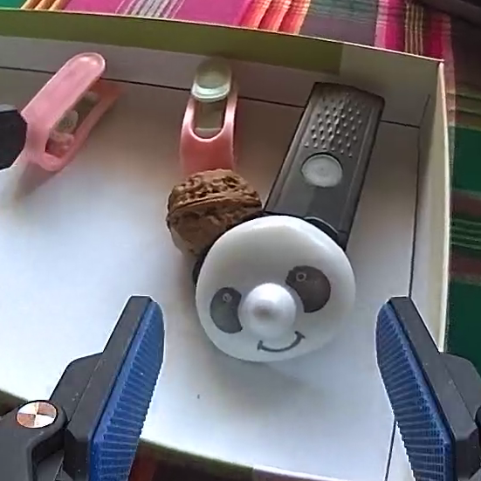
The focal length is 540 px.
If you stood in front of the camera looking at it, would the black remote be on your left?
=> yes
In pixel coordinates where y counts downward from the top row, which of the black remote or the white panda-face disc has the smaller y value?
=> the black remote
